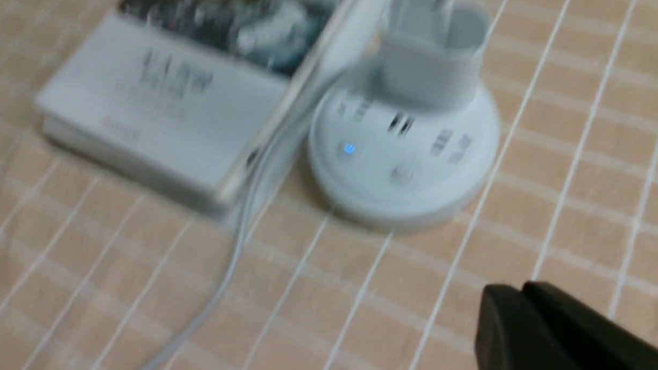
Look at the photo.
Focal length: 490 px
**Say the depth of the spot at pixel (158, 208). Use centimetres.**
35.9 cm

**Estimate the distance between the camera and the spot at pixel (263, 285). Use centimetres.**
32.7 cm

**The spot at pixel (391, 290) and the spot at pixel (118, 138): distance (centimetres)?**
22.0 cm

**Guess how far the spot at pixel (470, 114) is from the lens. Use centimetres.**
34.4 cm

**Tell me how far into the scene the spot at pixel (118, 138) sits, measured from the camera. Use centimetres.**
35.2 cm

**Has the spot at pixel (391, 290) got more than 20 cm of space between it and the camera?**
yes

